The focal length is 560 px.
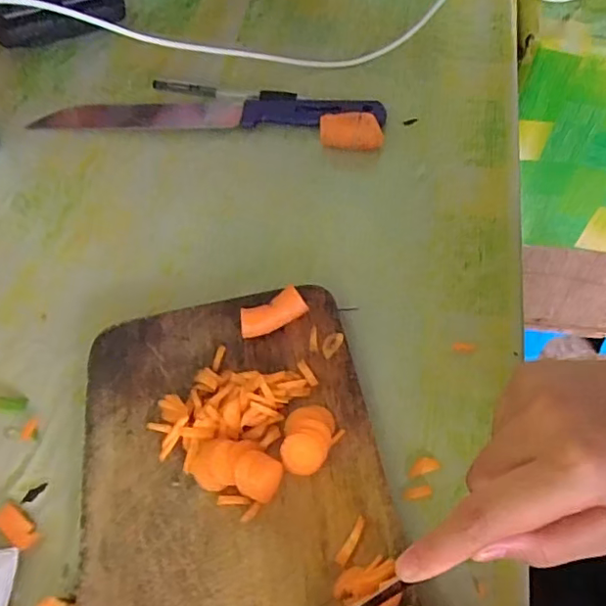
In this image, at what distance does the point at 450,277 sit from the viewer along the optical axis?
34.3 cm

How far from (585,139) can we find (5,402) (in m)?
0.596

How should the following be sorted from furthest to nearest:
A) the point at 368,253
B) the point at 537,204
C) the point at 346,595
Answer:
the point at 537,204
the point at 368,253
the point at 346,595

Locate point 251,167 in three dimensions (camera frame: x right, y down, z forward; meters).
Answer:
(-0.036, -0.100, 0.412)

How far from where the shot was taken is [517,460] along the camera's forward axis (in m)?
0.208

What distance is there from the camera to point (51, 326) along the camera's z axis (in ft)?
1.133

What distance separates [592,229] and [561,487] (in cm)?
60.5

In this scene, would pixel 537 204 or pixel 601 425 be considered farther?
pixel 537 204

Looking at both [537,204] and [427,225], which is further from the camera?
[537,204]

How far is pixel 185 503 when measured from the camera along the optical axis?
271 mm

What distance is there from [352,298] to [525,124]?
14.91 inches

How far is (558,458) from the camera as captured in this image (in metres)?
0.192

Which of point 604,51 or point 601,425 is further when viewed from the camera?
point 604,51

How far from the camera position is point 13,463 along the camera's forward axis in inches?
11.90

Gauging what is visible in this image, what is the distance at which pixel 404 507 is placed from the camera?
0.274m

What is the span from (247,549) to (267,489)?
27 millimetres

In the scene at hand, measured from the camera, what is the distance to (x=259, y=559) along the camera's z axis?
0.837ft

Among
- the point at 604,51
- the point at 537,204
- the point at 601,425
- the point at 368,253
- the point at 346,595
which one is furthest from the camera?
the point at 537,204

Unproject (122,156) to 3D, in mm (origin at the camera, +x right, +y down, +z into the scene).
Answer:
(-130, -110, 423)

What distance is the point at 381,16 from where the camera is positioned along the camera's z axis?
50.8cm

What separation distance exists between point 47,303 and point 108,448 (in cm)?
11.3

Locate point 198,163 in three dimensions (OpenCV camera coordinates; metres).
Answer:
(-0.075, -0.104, 0.417)

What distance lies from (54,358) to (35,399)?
2.5 centimetres
